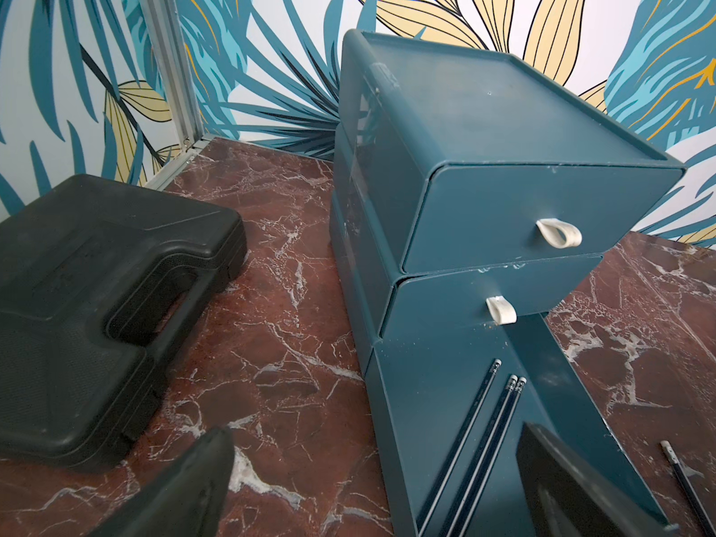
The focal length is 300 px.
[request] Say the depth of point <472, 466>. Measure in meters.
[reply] Around 0.259 m.
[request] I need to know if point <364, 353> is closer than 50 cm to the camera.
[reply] Yes
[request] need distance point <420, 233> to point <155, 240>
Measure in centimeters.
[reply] Somewhere around 25.9 cm.
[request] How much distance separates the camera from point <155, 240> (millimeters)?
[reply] 295 mm, roughly.
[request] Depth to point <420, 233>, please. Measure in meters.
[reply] It's 0.164 m away.
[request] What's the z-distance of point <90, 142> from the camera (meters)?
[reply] That's 0.412 m.
